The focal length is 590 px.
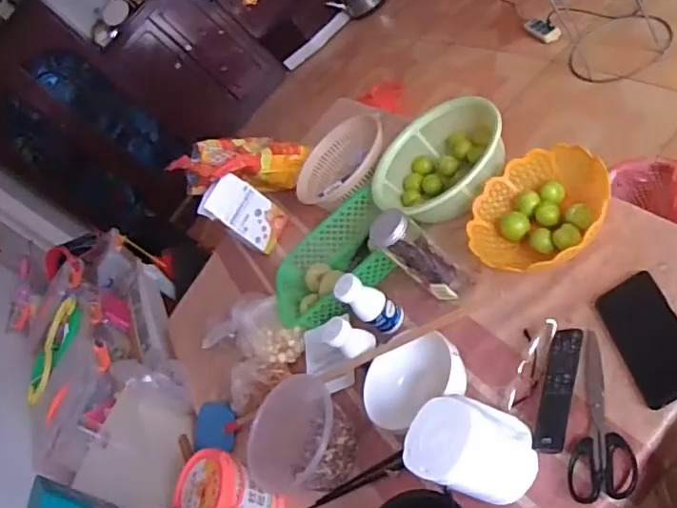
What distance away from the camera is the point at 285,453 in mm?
787

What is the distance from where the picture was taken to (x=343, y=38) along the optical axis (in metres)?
3.045

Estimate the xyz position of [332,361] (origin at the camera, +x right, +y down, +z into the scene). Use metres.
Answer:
(-0.010, 0.163, 0.886)

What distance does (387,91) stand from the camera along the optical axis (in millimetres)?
2069

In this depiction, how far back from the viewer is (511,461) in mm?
566

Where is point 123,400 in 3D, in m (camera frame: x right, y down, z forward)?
(-0.477, 0.286, 1.172)

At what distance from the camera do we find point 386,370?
754mm

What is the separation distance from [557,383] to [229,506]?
0.468 metres

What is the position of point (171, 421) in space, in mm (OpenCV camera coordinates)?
(-343, 310, 1095)

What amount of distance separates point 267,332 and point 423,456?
20.06 inches

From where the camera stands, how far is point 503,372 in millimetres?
684

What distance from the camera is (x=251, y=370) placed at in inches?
37.88

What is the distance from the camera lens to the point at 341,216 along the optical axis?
1027 mm

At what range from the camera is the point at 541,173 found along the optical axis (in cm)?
77.1
